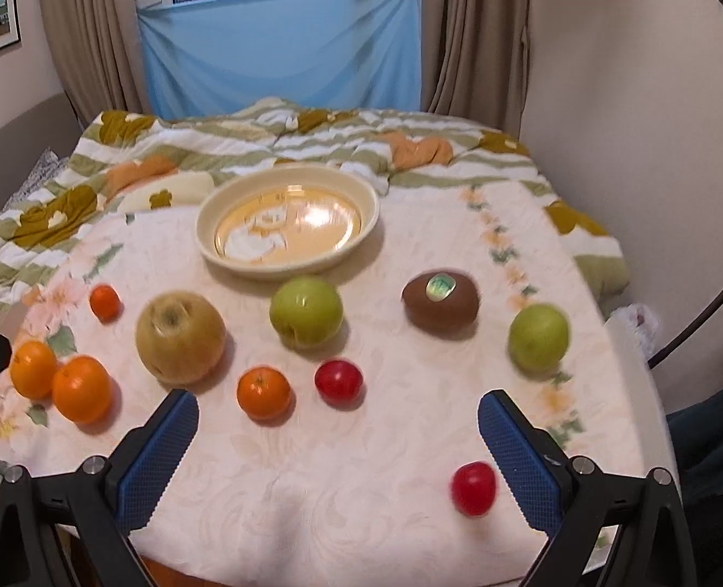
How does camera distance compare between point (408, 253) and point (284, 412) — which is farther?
point (408, 253)

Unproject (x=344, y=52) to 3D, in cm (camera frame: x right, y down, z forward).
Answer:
(-5.6, -109.1, 122.4)

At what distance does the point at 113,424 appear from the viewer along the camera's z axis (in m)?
0.198

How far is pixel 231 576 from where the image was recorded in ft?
0.445

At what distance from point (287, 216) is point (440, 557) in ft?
1.182

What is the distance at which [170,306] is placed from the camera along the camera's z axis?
210 mm

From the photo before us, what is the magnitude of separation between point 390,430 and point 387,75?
1.567 m

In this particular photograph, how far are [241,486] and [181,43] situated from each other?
5.752 feet

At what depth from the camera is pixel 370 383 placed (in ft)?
0.788

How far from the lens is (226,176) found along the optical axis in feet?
2.506

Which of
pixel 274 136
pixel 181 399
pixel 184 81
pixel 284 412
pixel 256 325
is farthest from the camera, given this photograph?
pixel 184 81

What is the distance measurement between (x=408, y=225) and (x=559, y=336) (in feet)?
0.694

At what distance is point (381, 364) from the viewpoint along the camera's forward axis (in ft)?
0.825

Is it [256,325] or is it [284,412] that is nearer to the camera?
[284,412]

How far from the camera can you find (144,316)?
203 millimetres

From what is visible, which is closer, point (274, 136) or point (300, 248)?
point (300, 248)

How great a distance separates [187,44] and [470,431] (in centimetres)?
177.2

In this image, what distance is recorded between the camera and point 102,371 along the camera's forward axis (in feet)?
0.661

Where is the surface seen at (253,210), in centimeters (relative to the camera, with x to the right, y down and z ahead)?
(-12.9, -10.1, 38.2)

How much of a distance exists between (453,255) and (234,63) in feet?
4.943

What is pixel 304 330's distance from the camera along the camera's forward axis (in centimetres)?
23.1

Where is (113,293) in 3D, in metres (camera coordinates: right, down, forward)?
(-0.246, -0.001, 0.265)

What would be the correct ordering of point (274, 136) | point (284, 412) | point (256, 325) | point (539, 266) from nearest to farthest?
1. point (284, 412)
2. point (256, 325)
3. point (539, 266)
4. point (274, 136)
